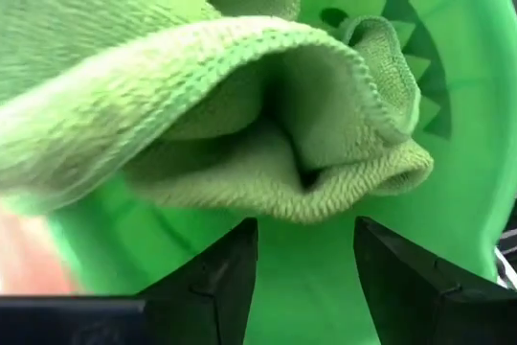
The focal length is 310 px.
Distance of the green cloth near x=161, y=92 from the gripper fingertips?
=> ~0.068 m
